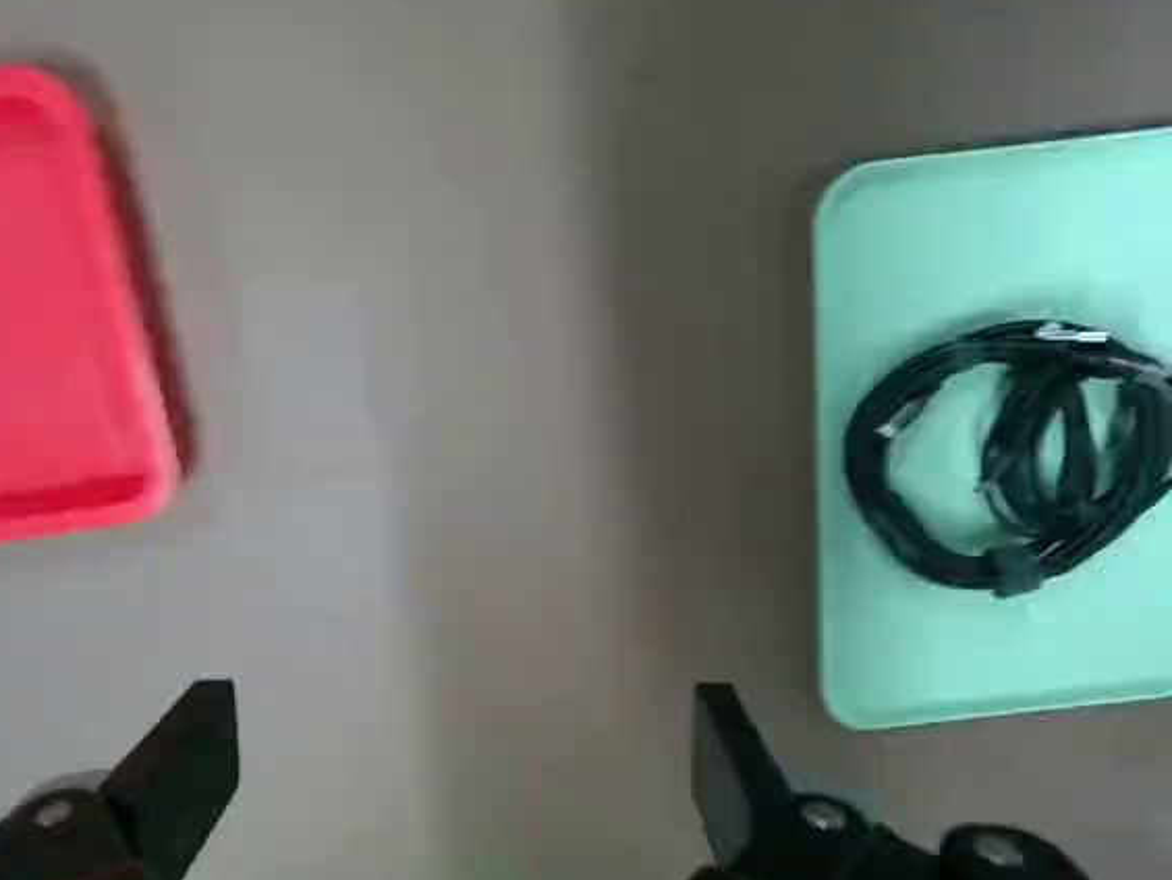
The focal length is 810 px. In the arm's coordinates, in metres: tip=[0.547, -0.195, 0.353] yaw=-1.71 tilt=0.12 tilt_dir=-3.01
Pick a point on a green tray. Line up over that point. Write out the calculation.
Green tray: pixel (938, 245)
Spot straight below the gripper: (490, 381)
Gap right in the picture: about 0.269 m
Gap up in the picture: about 0.081 m
Picture right, in the arm's axes = (cos(yaw), sin(yaw)) = (cos(-1.71), sin(-1.71)) = (-0.139, -0.990)
Picture up, in the arm's axes = (-sin(yaw), cos(yaw)) = (0.990, -0.139)
Move = gap right * picture right + gap up * picture up = 0.269 * (-0.139, -0.990) + 0.081 * (0.990, -0.139) = (0.043, -0.278) m
New position = tip + move = (0.547, -0.195) + (0.043, -0.278) = (0.590, -0.473) m
Distance to move = sqrt(0.043^2 + (-0.278)^2) = 0.281 m
Lined up before the move (within 0.02 m)? 0.281 >= 0.02, so no
